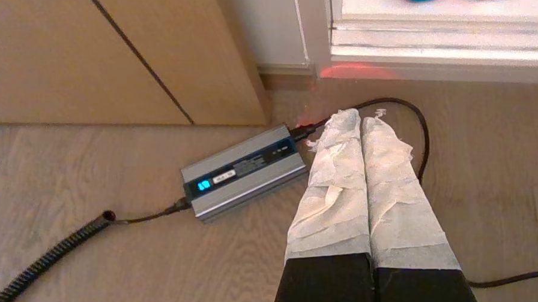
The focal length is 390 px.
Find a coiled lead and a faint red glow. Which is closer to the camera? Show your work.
Coiled lead: pixel (24, 275), depth ≈ 73.4 cm
Faint red glow: pixel (355, 71), depth ≈ 85.6 cm
Compare the depths: 73.4 < 85.6
Closer to the camera: coiled lead
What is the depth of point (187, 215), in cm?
77.4
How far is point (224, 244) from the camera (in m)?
0.744
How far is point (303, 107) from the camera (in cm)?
85.4
